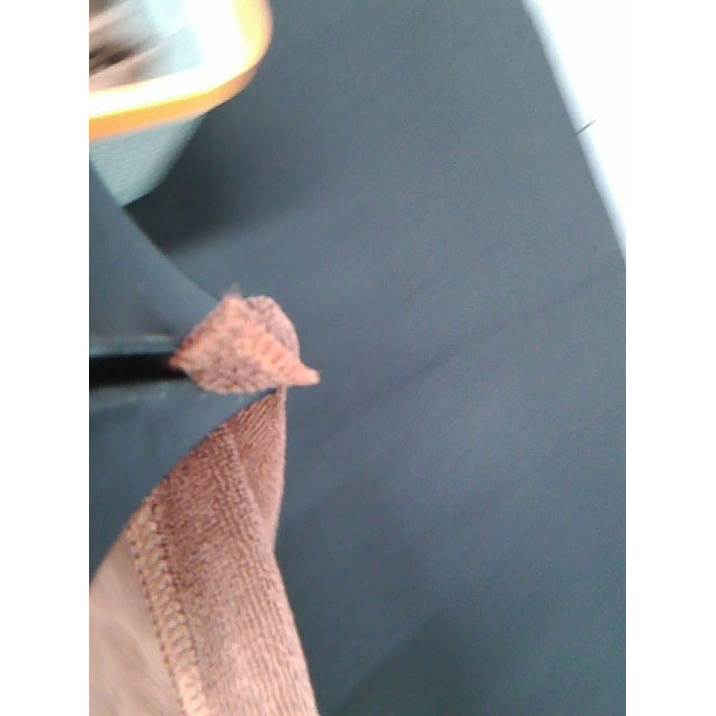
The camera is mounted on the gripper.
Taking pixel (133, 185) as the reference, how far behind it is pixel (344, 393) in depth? 14.1 cm.
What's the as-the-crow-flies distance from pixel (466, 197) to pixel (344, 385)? 31.0 cm.
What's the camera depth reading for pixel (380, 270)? 59.8 cm.
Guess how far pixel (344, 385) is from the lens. 54.4 cm.
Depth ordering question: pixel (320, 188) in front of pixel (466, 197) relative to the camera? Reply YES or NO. YES.
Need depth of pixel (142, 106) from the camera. 28.5 cm.
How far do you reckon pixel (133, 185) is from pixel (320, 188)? 21.2 cm.
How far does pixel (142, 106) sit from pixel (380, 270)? 33.8 cm.
